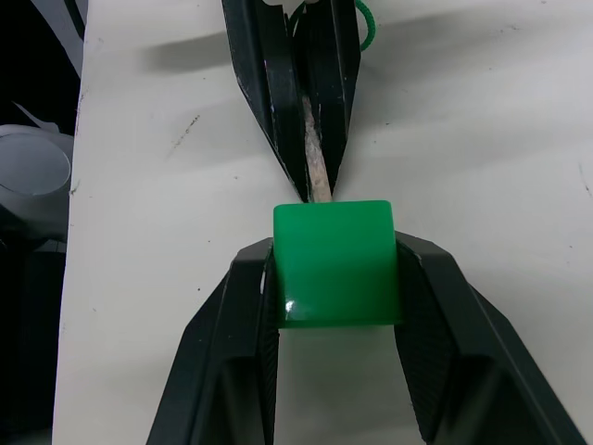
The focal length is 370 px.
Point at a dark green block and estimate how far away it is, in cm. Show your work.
Pixel: (334, 265)
Edge pixels: (332, 202), (339, 327)
Size in pixels = √((339 - 332)² + (327 - 202)²) = 125 px
Actual size ≈ 2.8 cm
Distance = focal length · actual size / size in pixels = 370 · 2.8 / 125 = 8.3 cm
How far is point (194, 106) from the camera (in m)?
0.13
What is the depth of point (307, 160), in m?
0.10
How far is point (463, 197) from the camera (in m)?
0.11
